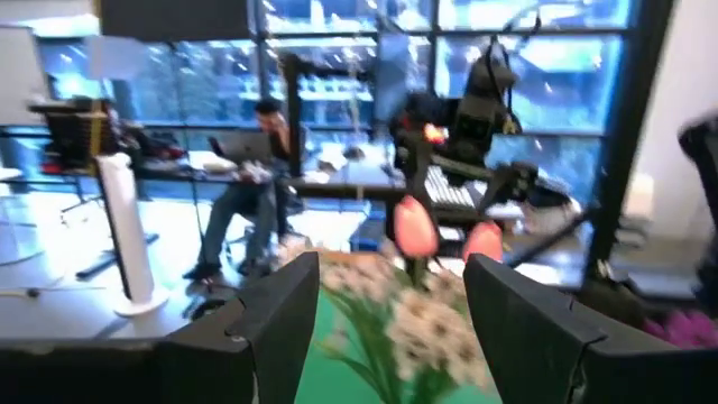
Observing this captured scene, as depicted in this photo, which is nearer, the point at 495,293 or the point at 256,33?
the point at 495,293

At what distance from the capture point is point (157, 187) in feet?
12.63

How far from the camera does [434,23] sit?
300.9 centimetres

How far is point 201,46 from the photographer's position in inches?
136.38

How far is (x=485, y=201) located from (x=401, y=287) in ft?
0.50

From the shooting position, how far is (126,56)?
343.3 centimetres

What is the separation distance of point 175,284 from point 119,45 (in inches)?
94.07

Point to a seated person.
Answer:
(252,191)

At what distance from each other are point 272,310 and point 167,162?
2773 mm

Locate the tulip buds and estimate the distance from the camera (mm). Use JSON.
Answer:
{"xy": [417, 228], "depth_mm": 334}

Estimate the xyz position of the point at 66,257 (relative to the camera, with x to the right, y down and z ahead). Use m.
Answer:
(-2.388, 0.420, 2.907)

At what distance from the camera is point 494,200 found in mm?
413

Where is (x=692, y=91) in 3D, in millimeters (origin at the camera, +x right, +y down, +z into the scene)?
(2473, -854, 2695)

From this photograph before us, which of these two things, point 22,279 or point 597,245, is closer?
point 597,245

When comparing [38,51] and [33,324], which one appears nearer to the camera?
[33,324]

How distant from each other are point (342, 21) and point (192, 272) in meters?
2.47

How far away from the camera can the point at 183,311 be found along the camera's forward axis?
7.392ft

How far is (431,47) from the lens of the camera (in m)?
3.08

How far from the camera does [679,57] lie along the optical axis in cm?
266.7
